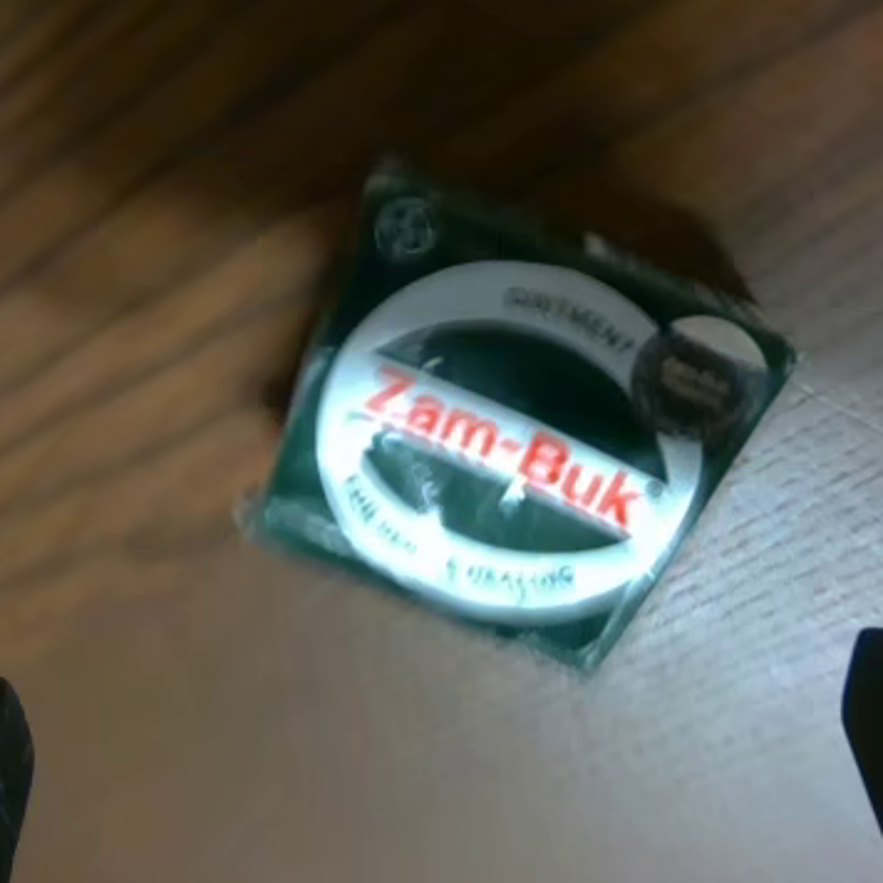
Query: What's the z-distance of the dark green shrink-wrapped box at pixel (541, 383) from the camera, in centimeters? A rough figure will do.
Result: 11
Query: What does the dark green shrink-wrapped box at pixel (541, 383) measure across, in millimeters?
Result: 60
